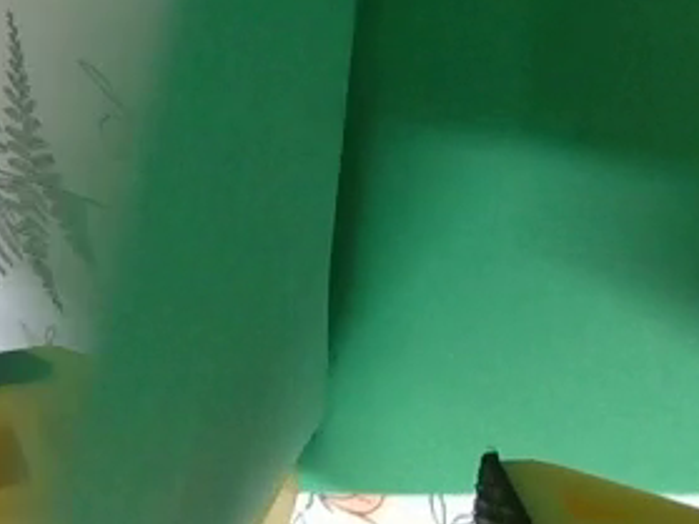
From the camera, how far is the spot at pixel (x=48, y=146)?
Relative to the camera, the spot at pixel (x=48, y=146) sits at a depth of 0.176 metres.
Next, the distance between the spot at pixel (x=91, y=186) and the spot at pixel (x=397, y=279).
The distance from the spot at pixel (x=91, y=186) to the spot at pixel (x=397, y=279) is 0.067 metres.
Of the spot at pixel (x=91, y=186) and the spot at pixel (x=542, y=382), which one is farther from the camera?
When the spot at pixel (x=542, y=382) and the spot at pixel (x=91, y=186) are compared by camera distance, the farther is the spot at pixel (x=91, y=186).
